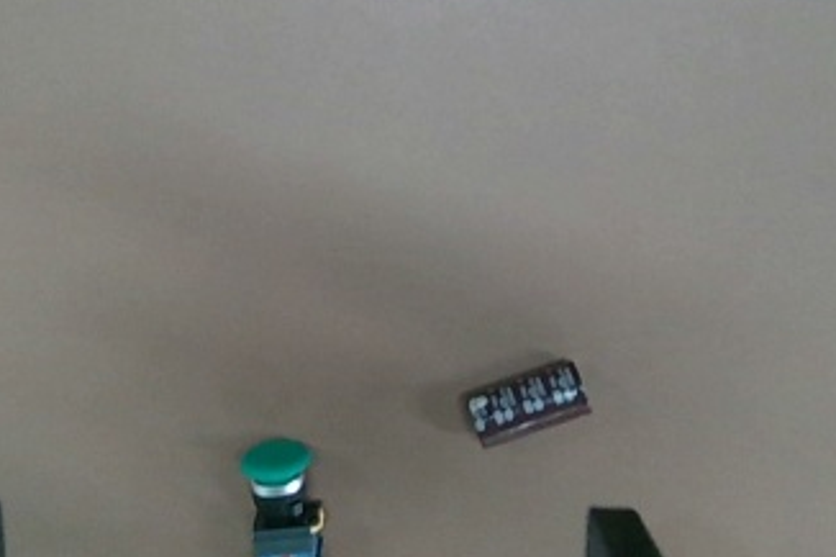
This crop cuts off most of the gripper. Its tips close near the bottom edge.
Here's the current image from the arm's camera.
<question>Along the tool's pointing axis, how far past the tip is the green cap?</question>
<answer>0.356 metres.</answer>
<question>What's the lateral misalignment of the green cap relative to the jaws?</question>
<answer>Left: 0.034 metres.</answer>
